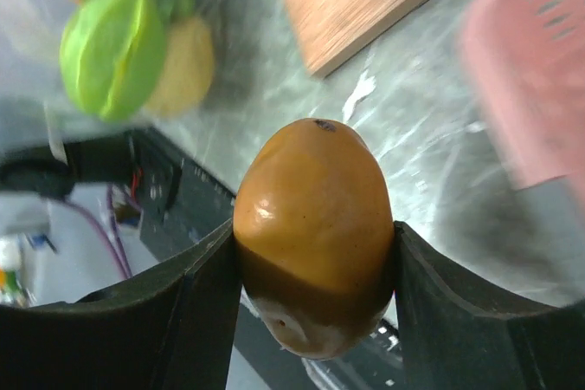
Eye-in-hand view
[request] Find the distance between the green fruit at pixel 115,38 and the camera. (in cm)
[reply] 25.0cm
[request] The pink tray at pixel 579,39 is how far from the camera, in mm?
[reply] 174mm
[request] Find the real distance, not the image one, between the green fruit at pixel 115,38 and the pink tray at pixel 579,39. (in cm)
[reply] 27.4cm
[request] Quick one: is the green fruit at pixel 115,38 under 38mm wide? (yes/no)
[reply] no
